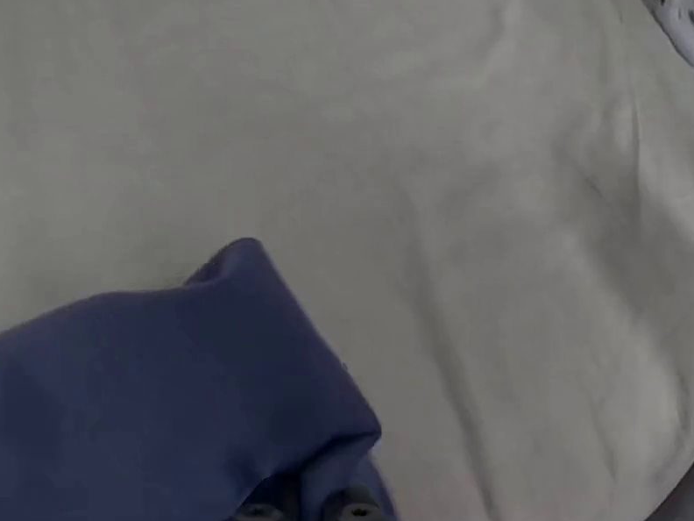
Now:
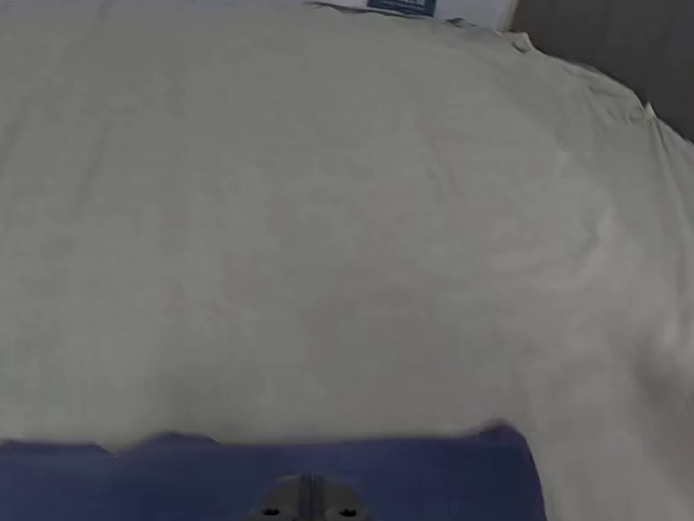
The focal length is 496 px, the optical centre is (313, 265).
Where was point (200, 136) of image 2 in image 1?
[46, 0]
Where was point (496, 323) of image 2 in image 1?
[381, 137]
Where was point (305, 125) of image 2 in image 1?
out of view
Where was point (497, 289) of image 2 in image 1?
[382, 98]
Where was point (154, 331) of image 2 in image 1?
[14, 228]
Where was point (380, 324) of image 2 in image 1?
[247, 160]
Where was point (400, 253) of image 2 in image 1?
[267, 76]
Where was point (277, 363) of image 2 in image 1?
[137, 229]
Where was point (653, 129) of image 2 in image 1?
out of view
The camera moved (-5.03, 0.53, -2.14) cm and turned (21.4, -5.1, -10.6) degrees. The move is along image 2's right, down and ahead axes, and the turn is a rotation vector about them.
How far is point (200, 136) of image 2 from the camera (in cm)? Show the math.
Match in image 1: (46, 0)
Lens distortion: too large to triangulate
Depth by eye ≈ 41.7 cm
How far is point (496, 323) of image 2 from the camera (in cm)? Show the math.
Match in image 1: (381, 137)
Lens distortion: too large to triangulate
Depth by eye ≈ 31.1 cm
